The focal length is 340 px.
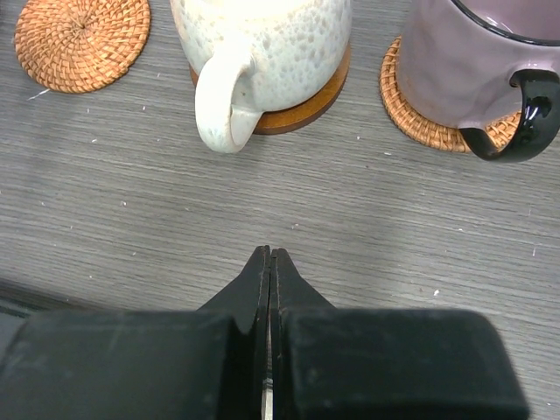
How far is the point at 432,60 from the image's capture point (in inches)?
6.55

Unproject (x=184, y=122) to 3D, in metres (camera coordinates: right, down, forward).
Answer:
(-0.064, -0.064, 0.240)

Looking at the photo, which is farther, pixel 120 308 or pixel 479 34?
pixel 120 308

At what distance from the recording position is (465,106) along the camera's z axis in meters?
0.18

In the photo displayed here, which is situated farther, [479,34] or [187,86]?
[187,86]

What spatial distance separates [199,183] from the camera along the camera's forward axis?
231mm

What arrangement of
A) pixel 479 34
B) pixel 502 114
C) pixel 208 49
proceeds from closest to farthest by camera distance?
pixel 479 34 → pixel 208 49 → pixel 502 114

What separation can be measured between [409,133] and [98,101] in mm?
219

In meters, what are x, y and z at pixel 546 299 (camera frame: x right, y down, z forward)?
(0.157, 0.050, 0.197)

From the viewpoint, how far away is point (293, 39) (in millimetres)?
152

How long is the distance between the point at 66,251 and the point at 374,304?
0.20 metres

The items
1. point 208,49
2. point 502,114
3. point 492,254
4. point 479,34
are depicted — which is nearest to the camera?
point 479,34

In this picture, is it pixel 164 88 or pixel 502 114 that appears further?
pixel 164 88

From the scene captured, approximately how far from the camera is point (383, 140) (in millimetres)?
224

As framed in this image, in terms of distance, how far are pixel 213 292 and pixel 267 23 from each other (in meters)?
0.15

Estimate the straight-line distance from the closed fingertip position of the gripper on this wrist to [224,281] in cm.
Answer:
7.8

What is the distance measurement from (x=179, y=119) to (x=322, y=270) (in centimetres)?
14.3

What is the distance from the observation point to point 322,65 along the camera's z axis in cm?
17.5

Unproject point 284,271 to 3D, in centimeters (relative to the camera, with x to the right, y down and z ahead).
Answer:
(0.3, 1.9, 11.1)

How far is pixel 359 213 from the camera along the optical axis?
21.7 centimetres

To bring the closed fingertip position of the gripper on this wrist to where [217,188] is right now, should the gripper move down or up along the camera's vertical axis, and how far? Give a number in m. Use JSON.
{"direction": "up", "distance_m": 0.035}

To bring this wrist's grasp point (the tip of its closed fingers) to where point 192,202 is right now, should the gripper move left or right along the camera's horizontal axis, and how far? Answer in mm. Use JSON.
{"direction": "left", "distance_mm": 53}

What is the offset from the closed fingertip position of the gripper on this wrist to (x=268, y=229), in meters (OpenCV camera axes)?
(-0.002, -0.008, 0.071)

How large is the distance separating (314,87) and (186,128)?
97 millimetres

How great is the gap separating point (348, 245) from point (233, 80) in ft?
0.39

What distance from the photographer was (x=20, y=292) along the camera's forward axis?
0.23 meters

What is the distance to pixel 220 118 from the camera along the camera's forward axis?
15.0cm
